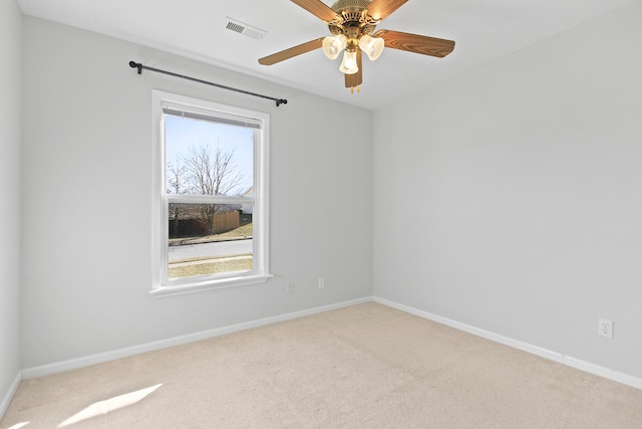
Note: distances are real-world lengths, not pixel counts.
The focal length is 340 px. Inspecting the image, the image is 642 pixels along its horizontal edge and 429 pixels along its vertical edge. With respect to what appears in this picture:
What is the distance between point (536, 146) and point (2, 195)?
3.72 metres

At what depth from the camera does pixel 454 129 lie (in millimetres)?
3402

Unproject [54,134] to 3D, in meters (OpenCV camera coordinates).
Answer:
(-1.93, -0.58, 2.43)

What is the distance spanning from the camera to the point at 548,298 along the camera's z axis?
2691 millimetres

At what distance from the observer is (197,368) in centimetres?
249

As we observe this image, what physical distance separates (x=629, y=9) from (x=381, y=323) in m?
3.15

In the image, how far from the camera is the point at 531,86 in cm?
278

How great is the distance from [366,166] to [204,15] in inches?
99.3

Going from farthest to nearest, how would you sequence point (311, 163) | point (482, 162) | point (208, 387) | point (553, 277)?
point (311, 163) → point (482, 162) → point (553, 277) → point (208, 387)

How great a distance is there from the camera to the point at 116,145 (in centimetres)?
266

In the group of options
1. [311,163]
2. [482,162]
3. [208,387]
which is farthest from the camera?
[311,163]

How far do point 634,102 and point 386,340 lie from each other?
2545 millimetres

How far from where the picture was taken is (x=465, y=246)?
3.31 metres

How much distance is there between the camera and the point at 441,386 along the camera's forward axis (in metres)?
2.24

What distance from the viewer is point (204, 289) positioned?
309 centimetres

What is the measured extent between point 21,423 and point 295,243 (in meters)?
2.45

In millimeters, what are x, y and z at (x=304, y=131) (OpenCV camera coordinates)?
(-185, -931, 3746)

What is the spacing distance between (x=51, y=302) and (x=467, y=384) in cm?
299

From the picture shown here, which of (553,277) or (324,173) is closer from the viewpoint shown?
(553,277)

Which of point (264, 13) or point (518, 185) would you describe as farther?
point (518, 185)

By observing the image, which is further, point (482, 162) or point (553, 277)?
point (482, 162)

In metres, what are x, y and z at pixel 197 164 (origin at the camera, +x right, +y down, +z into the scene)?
(-1.16, -0.47, 3.15)

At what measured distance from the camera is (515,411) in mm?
1960
